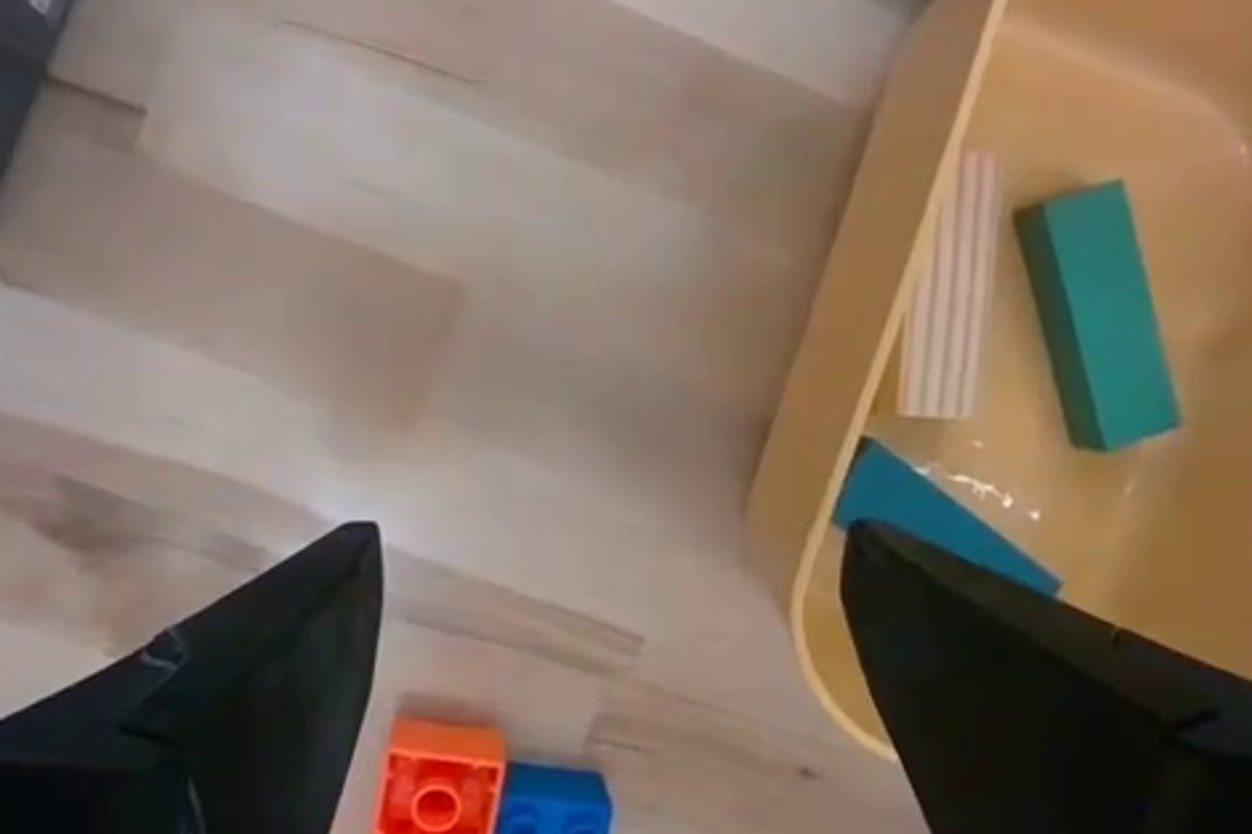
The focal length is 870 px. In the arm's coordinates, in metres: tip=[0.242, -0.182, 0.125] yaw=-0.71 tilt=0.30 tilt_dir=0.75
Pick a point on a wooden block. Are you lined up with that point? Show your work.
Wooden block: pixel (942, 335)
Spot straight below the gripper: (574, 456)
Error right in the picture ≈ 0.100 m
Error up in the picture ≈ 0.034 m
Picture right, in the arm's axes = (cos(yaw), sin(yaw)) = (cos(-0.71), sin(-0.71)) = (0.758, -0.652)
Picture up, in the arm's axes = (-sin(yaw), cos(yaw)) = (0.652, 0.758)
Move = error right × picture right + error up × picture up = 0.100 × (0.758, -0.652) + 0.034 × (0.652, 0.758) = (0.098, -0.039) m
Target = tip + move = (0.242, -0.182) + (0.098, -0.039) = (0.340, -0.221) m
Length of the move = √(0.098² + (-0.039)²) = 0.105 m
Lined up (within 0.02 m)? 0.105 ≥ 0.02, so no
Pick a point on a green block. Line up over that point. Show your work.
Green block: pixel (1077, 240)
Spot straight below the gripper: (574, 456)
Error right in the picture ≈ 0.138 m
Error up in the picture ≈ 0.060 m
Picture right, in the arm's axes = (cos(yaw), sin(yaw)) = (cos(-0.71), sin(-0.71)) = (0.758, -0.652)
Picture up, in the arm's axes = (-sin(yaw), cos(yaw)) = (0.652, 0.758)
Move = error right × picture right + error up × picture up = 0.138 × (0.758, -0.652) + 0.060 × (0.652, 0.758) = (0.144, -0.044) m
Target = tip + move = (0.242, -0.182) + (0.144, -0.044) = (0.386, -0.226) m
Length of the move = √(0.144² + (-0.044)²) = 0.151 m
Lined up before the move (within 0.02 m)? 0.151 ≥ 0.02, so no
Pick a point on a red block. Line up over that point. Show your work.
Red block: pixel (439, 792)
Spot straight below the gripper: (574, 456)
Error right in the picture ≈ -0.037 m
Error up in the picture ≈ -0.090 m
Picture right, in the arm's axes = (cos(yaw), sin(yaw)) = (cos(-0.71), sin(-0.71)) = (0.758, -0.652)
Picture up, in the arm's axes = (-sin(yaw), cos(yaw)) = (0.652, 0.758)
Move = error right × picture right + error up × picture up = -0.037 × (0.758, -0.652) + (-0.090) × (0.652, 0.758) = (-0.087, -0.044) m
Target = tip + move = (0.242, -0.182) + (-0.087, -0.044) = (0.155, -0.226) m
Length of the move = √((-0.087)² + (-0.044)²) = 0.097 m
Lined up before the move (within 0.02 m)? 0.097 ≥ 0.02, so no
